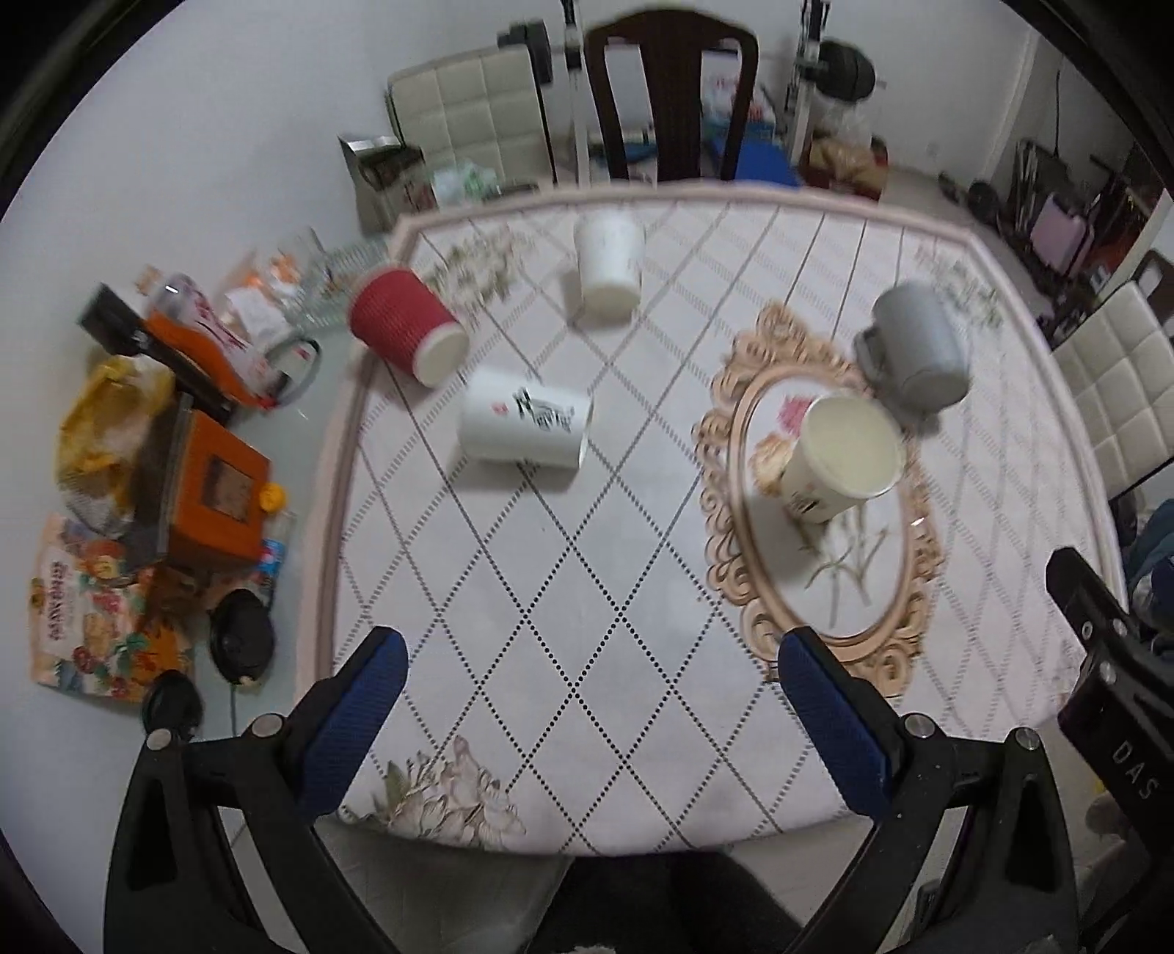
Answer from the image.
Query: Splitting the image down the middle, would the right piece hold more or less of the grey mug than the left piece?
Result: More.
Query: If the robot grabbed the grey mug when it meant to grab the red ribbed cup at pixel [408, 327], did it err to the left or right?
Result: Right.
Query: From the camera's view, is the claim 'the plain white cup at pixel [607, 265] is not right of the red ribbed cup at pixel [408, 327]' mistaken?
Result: Yes.
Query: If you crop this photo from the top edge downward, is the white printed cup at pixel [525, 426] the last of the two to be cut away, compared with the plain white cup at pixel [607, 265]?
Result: Yes.
